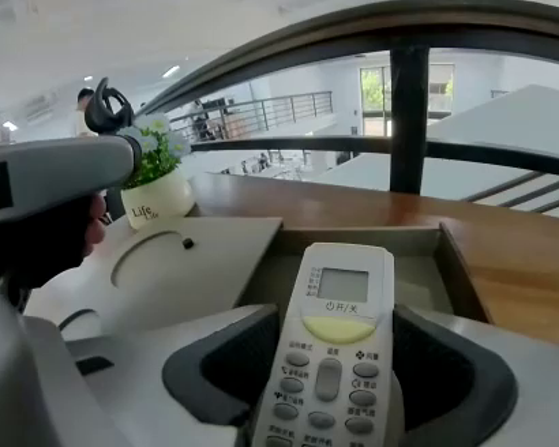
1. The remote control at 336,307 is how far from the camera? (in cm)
9.3 centimetres
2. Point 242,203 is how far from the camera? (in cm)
37.9 centimetres
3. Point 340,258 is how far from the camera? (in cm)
10.4 centimetres
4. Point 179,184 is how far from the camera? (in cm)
35.4 centimetres
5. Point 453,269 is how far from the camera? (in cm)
11.9 centimetres
